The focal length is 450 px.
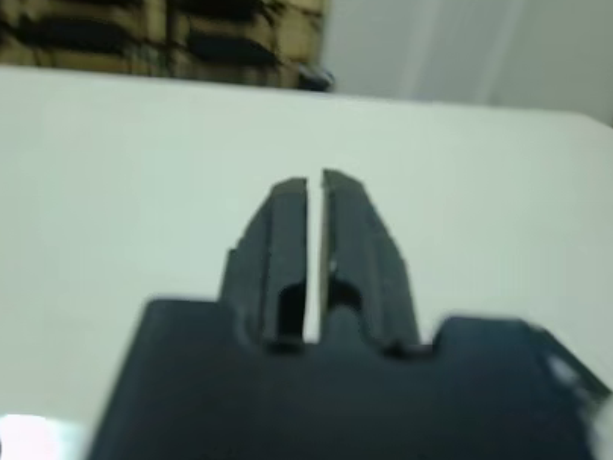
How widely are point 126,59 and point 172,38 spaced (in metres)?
0.267

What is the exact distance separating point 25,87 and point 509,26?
274.2 centimetres

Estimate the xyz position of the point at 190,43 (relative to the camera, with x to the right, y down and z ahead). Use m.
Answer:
(-0.585, -0.942, 2.252)

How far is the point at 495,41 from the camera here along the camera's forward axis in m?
2.609

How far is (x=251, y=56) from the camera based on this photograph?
2.235 m

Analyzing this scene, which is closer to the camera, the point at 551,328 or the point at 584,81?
the point at 551,328

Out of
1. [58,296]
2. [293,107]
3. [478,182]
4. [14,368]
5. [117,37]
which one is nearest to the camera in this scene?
[14,368]

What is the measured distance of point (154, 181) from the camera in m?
0.393

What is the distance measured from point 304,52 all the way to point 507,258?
8.408 feet

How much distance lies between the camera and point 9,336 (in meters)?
0.232

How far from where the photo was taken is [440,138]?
0.644 metres

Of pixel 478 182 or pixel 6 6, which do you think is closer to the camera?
pixel 478 182

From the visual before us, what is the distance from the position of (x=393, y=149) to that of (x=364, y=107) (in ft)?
0.573

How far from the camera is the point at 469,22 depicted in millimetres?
2535

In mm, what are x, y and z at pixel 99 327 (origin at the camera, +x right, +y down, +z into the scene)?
(-114, 54, 248)

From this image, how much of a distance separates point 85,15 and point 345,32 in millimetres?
1356

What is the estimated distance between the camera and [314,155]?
0.504m

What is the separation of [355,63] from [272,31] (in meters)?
0.508

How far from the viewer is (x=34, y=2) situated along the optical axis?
86.83 inches

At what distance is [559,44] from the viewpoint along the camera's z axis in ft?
7.657

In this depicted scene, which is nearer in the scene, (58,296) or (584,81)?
(58,296)

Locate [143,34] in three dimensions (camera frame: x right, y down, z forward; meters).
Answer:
(-0.874, -1.050, 2.393)

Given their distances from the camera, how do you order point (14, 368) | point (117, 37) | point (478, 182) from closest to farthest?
1. point (14, 368)
2. point (478, 182)
3. point (117, 37)
